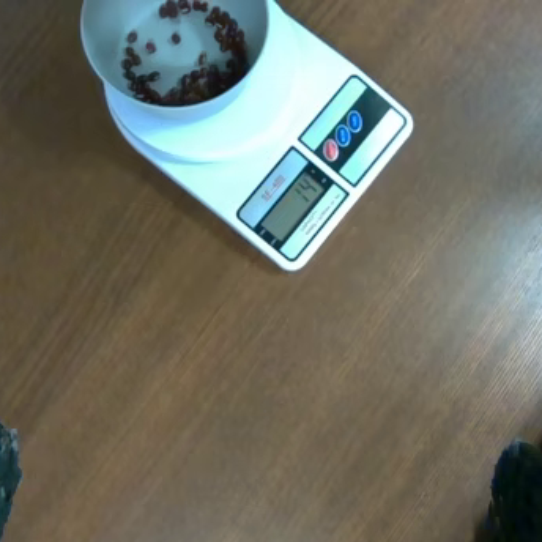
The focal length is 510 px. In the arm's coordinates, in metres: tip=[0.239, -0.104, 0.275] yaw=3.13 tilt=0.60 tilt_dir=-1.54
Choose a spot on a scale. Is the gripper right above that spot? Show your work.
Scale: pixel (279, 159)
Spot straight below the gripper: (272, 383)
Error right in the image ≈ 0.004 m
Error up in the image ≈ 0.163 m
Image right, in the arm's axes = (cos(yaw), sin(yaw)) = (cos(3.13), sin(3.13)) = (-1.000, 0.012)
Image up, in the arm's axes = (-sin(yaw), cos(yaw)) = (-0.012, -1.000)
Move = error right × image right + error up × image up = 0.004 × (-1.000, 0.012) + 0.163 × (-0.012, -1.000) = (-0.006, -0.163) m
Target = tip + move = (0.239, -0.104) + (-0.006, -0.163) = (0.233, -0.267) m
Length of the move = √((-0.006)² + (-0.163)²) = 0.163 m
Lined up (within 0.02 m)? 0.163 ≥ 0.02, so no
